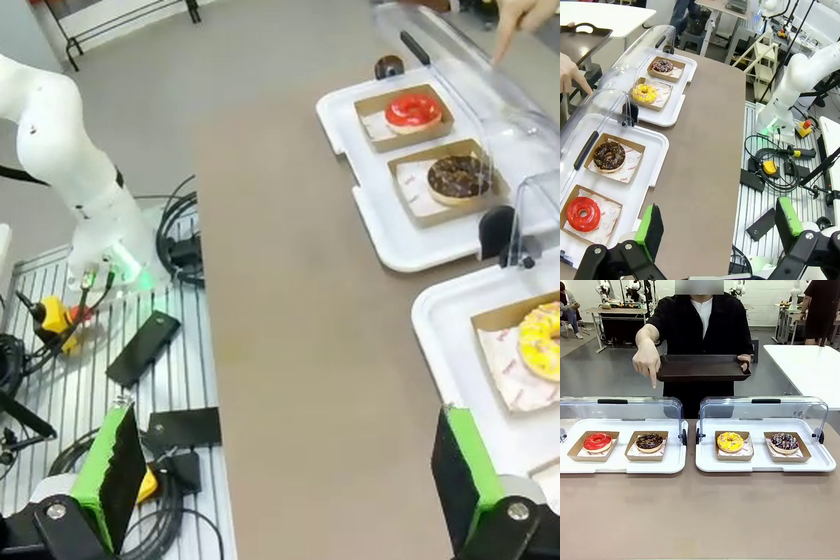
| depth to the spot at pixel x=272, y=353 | 67.6 cm |
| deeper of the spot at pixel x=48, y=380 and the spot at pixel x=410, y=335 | the spot at pixel x=48, y=380 |
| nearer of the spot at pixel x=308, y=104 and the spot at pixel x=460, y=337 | the spot at pixel x=460, y=337 |
